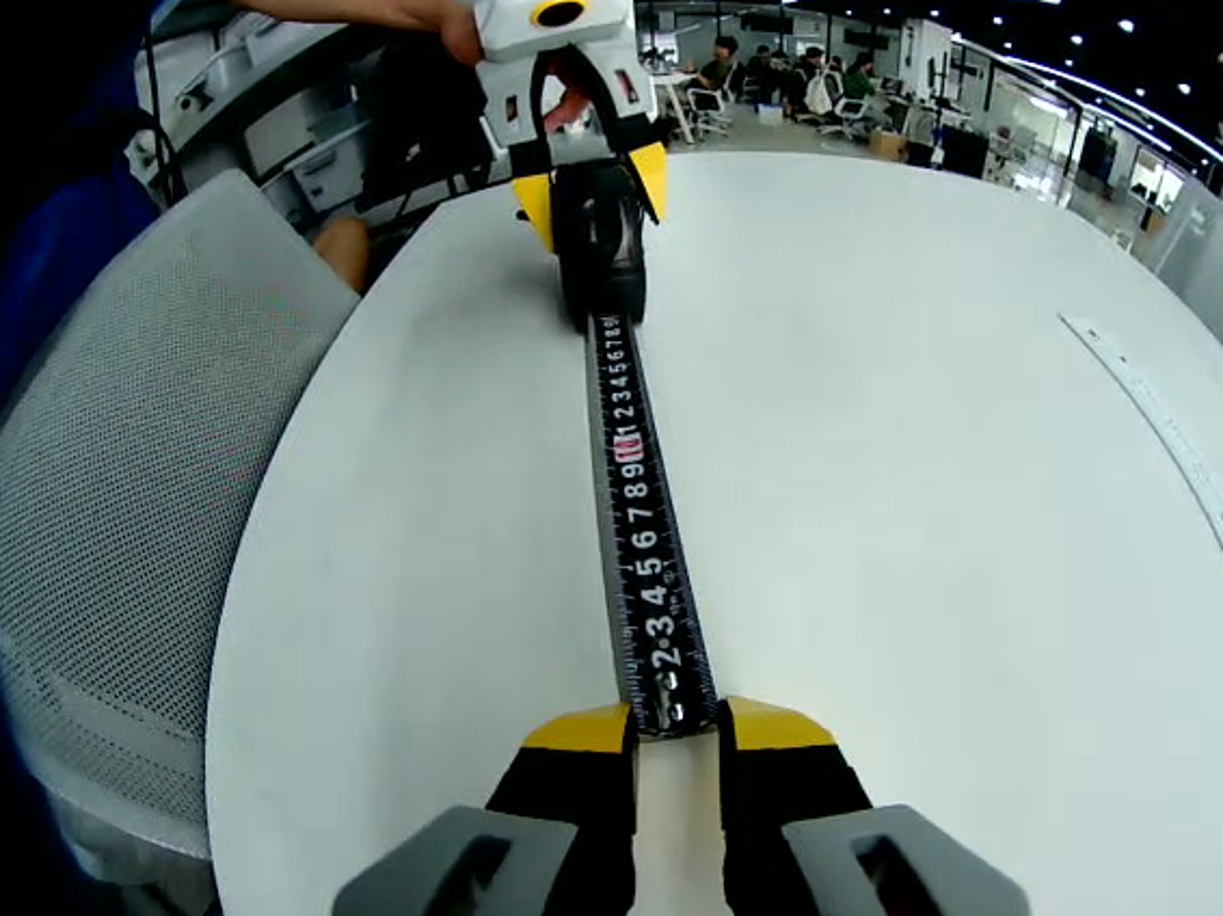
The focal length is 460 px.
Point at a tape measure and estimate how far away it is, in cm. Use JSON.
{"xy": [655, 627], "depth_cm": 12.4}
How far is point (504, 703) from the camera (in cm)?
12.9
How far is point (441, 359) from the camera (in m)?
0.24
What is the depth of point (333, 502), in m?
0.18
